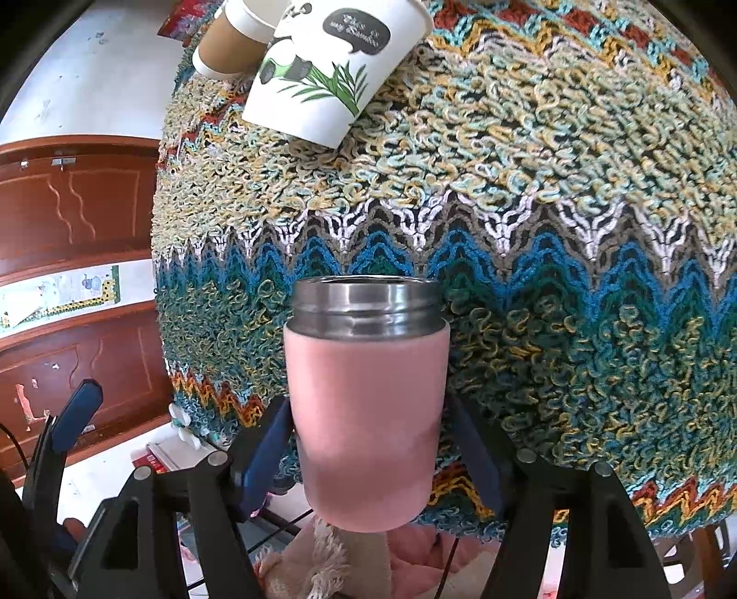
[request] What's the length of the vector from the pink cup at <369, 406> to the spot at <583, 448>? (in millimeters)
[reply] The pink cup at <369, 406> and the spot at <583, 448> are 155 millimeters apart.
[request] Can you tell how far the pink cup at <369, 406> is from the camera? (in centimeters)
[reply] The camera is separated from the pink cup at <369, 406> by 9 centimeters.
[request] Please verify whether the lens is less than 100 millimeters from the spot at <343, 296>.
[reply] yes
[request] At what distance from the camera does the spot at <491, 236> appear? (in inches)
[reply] The spot at <491, 236> has a depth from the camera of 6 inches.
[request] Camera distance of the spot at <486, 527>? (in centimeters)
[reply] The camera is separated from the spot at <486, 527> by 17 centimeters.
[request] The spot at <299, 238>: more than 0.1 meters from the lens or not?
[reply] yes
